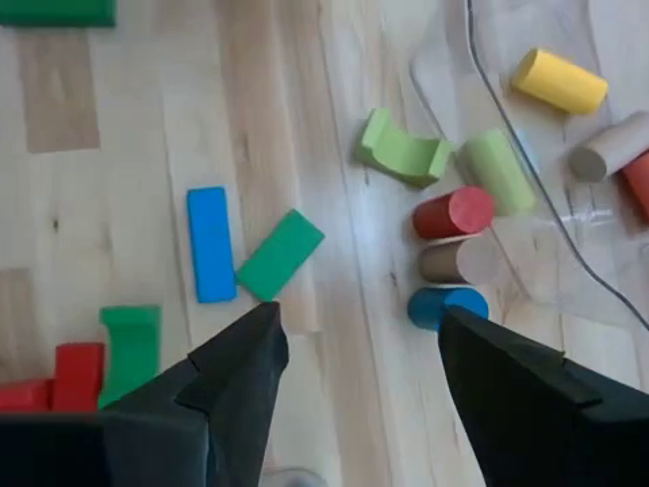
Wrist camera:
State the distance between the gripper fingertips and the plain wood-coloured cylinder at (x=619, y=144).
306 mm
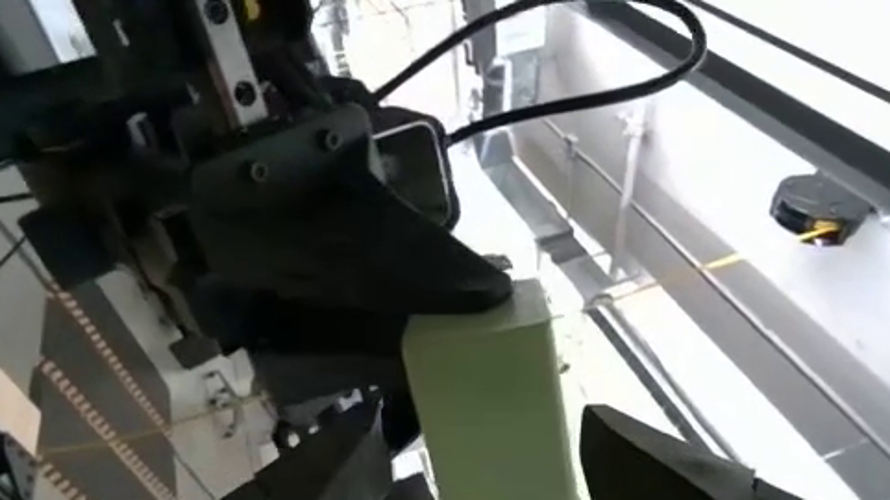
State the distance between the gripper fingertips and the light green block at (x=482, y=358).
15 mm
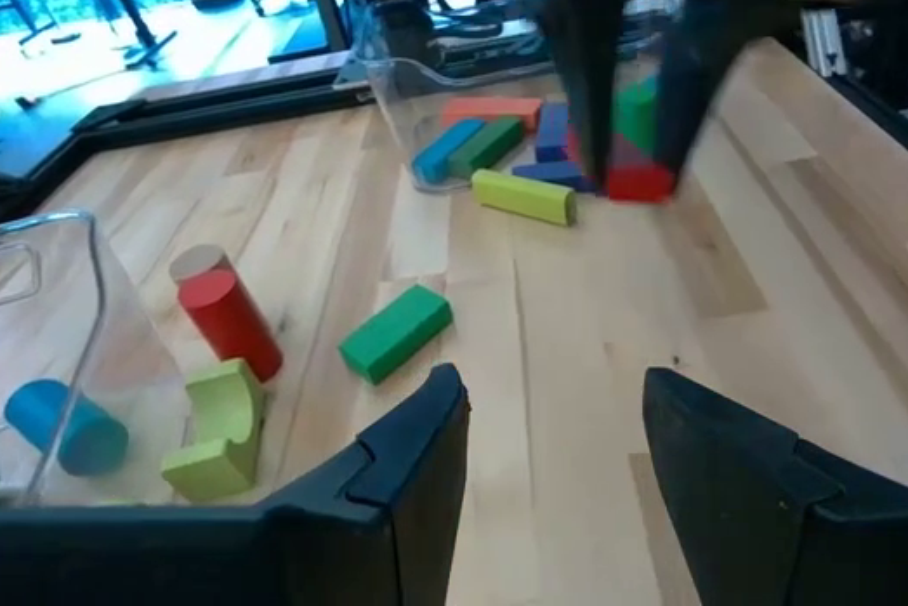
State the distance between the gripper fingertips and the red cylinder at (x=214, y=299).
228 mm
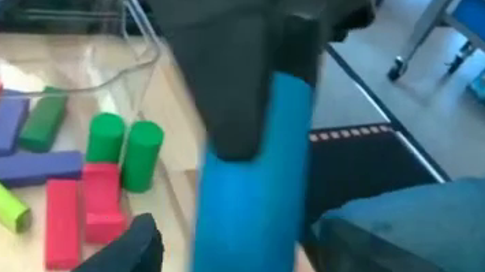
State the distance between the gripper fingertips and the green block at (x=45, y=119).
298 mm
